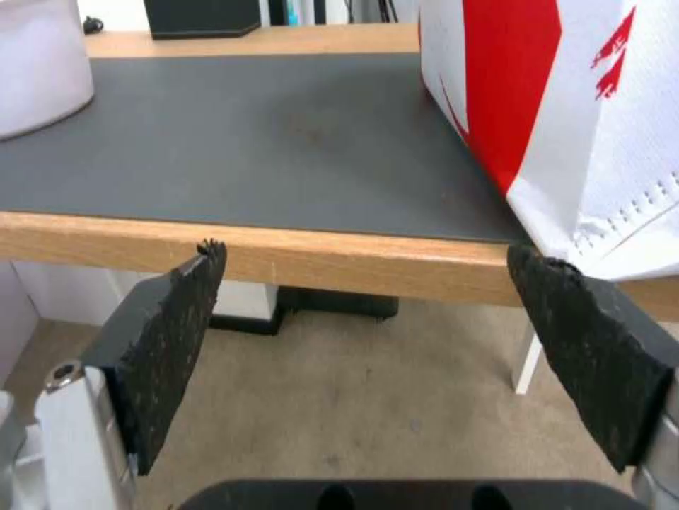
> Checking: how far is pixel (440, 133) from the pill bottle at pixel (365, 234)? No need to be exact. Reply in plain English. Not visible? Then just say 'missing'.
missing
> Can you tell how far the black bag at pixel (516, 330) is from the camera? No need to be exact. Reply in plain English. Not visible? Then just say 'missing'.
missing
> what depth is the bag at pixel (566, 107) at
No need to be exact. Reply in plain English. Not visible? Then just say 'missing'.
The bag at pixel (566, 107) has a depth from the camera of 0.14 m.
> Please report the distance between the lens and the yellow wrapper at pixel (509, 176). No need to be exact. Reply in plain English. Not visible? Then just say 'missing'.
missing
